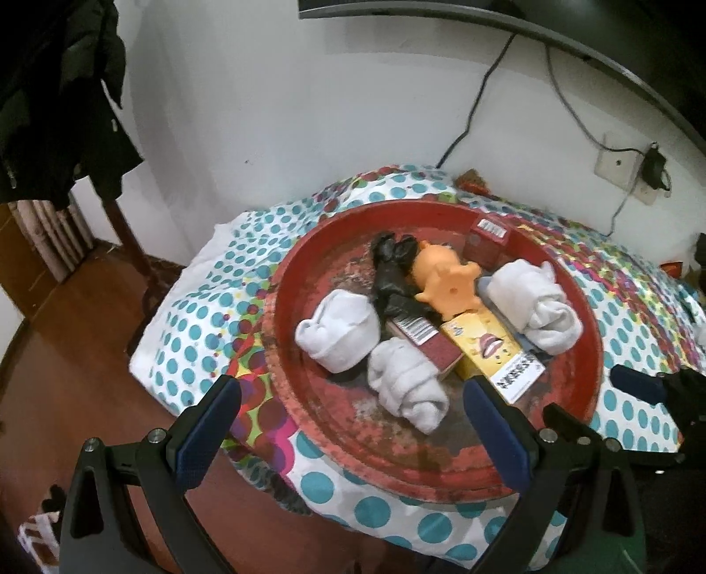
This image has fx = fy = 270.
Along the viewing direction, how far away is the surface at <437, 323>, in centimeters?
21.9

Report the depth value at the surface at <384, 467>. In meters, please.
0.162

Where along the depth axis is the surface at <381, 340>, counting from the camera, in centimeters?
21.4

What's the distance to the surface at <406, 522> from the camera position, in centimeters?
13.6

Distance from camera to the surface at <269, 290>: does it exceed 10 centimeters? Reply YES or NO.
YES

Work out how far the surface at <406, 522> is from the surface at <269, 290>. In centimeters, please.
21.0

